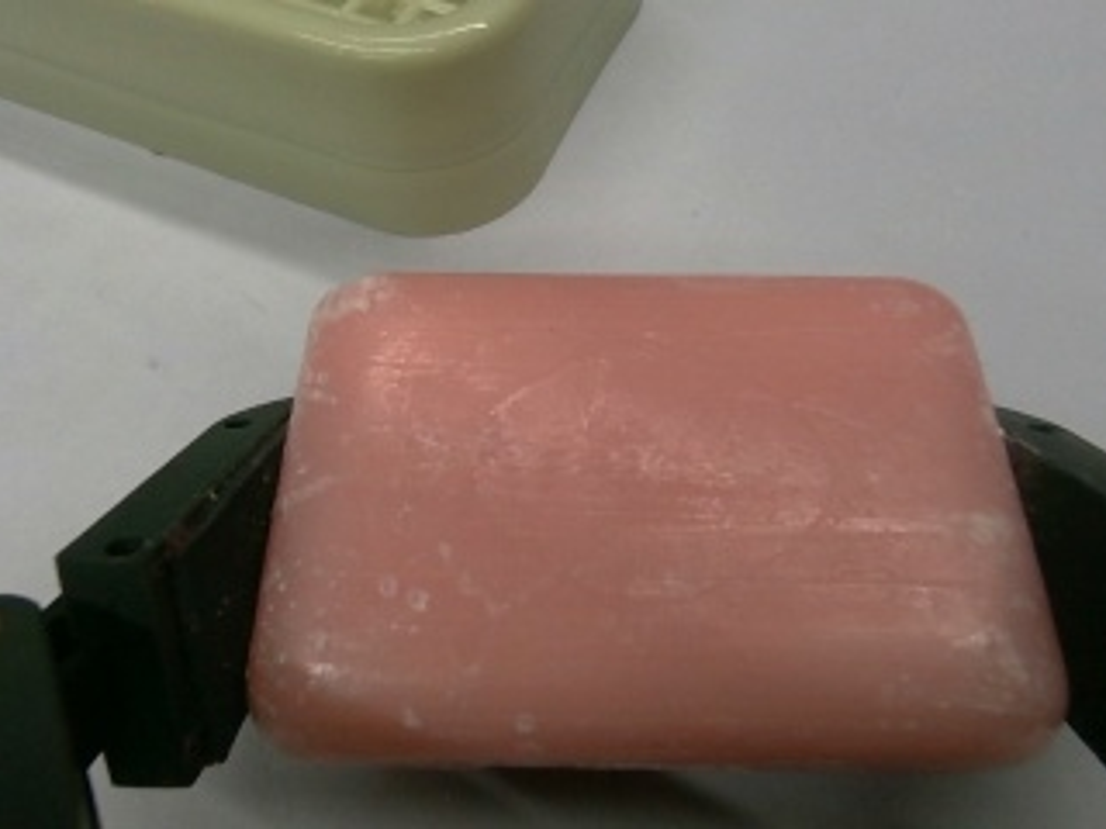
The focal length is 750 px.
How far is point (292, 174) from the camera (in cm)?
12.1
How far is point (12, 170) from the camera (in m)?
0.131
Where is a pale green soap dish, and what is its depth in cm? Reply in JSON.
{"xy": [388, 108], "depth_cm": 10.3}
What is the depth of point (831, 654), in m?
0.061
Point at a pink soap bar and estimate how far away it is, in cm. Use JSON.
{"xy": [651, 544], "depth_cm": 6.4}
